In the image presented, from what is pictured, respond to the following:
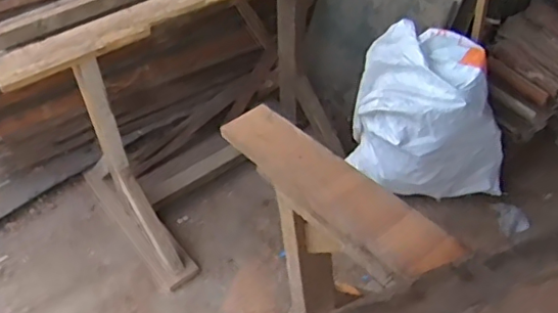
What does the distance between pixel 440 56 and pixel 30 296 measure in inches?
57.69

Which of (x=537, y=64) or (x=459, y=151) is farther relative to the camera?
(x=537, y=64)

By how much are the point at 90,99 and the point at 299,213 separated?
31.92 inches

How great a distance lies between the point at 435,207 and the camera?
200.4 cm

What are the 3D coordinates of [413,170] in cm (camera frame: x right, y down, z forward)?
(42.0, 4.3, 182.6)

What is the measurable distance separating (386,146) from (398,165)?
0.226 feet

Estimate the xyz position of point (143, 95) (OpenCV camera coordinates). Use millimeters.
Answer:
(-486, -218, 2115)

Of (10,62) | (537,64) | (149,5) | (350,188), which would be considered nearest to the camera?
(350,188)

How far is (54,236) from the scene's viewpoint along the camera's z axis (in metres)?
1.998

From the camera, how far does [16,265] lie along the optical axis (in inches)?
74.96

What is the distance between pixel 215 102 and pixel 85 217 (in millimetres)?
618

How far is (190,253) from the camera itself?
1858mm

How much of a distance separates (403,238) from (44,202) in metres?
1.545

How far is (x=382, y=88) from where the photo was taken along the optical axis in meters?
1.837

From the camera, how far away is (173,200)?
2190 millimetres

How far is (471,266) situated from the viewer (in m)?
0.813

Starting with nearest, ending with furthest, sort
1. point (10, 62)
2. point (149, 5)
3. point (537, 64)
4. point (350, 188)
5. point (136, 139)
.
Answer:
point (350, 188) → point (10, 62) → point (149, 5) → point (537, 64) → point (136, 139)

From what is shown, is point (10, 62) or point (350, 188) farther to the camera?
point (10, 62)

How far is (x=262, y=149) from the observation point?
42.76 inches

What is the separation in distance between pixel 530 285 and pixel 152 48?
1.594 meters

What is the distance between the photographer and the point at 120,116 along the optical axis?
6.915ft

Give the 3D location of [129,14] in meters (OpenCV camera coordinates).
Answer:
(-0.400, -0.379, 1.577)
